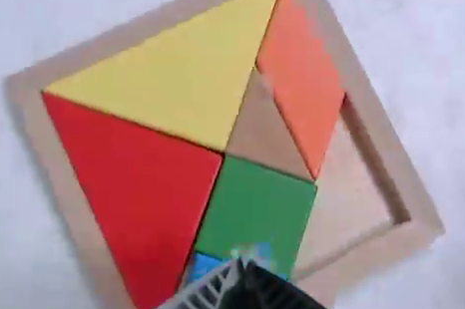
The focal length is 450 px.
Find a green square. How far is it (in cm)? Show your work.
Location: (255, 210)
Edges: (210, 202), (304, 233)
Apparent span = √((304 − 210)² + (233 − 202)²) = 99 px
True span ≈ 3.4 cm
Depth = focal length × true span / apparent span = 450 × 3.4 / 99 = 15.5 cm
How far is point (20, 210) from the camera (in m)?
0.16
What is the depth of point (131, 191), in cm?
15.3
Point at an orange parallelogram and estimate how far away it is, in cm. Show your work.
Location: (300, 70)
Edges: (272, 92), (333, 62)
Apparent span = √((333 − 272)² + (92 − 62)²) = 68 px
True span ≈ 2.5 cm
Depth = focal length × true span / apparent span = 450 × 2.5 / 68 = 16.5 cm
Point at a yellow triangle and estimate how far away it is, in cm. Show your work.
Location: (176, 76)
Edges: (160, 32), (215, 148)
Apparent span = √((215 − 160)² + (148 − 32)²) = 128 px
True span ≈ 4.5 cm
Depth = focal length × true span / apparent span = 450 × 4.5 / 128 = 15.8 cm
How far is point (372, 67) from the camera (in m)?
0.17
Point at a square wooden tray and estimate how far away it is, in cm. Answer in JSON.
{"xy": [420, 224], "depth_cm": 15.9}
